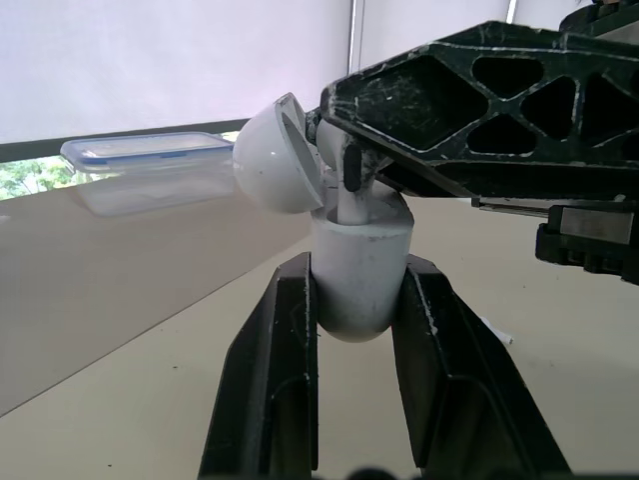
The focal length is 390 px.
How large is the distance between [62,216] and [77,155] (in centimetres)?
7.2

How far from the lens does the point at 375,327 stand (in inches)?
3.21

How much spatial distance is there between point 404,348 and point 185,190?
473 millimetres

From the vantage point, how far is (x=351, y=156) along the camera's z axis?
0.067 meters

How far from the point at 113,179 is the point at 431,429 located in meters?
0.465

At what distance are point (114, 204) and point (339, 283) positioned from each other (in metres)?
0.452

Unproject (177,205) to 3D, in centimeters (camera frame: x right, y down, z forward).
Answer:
(-18.2, -4.4, 49.8)

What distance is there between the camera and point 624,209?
82mm

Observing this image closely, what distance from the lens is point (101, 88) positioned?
0.715 meters

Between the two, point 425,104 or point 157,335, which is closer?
point 425,104

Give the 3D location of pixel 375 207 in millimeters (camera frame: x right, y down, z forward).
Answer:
(11, -6, 77)

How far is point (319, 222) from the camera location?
0.072 metres

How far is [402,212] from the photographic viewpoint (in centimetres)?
7.7

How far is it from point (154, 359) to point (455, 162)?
23.6 cm

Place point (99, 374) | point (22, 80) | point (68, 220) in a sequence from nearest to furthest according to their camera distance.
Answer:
point (99, 374)
point (68, 220)
point (22, 80)

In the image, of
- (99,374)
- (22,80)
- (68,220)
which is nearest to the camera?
(99,374)

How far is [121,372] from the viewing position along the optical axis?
23.0 centimetres

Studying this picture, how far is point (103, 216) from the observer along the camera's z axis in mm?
453

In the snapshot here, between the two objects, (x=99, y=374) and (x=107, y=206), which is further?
(x=107, y=206)

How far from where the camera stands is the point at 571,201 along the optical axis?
0.094 m

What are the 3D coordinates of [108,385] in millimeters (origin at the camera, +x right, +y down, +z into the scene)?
(-120, 82, 220)

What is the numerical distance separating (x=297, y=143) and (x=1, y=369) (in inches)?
10.08

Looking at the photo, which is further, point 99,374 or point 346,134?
point 99,374
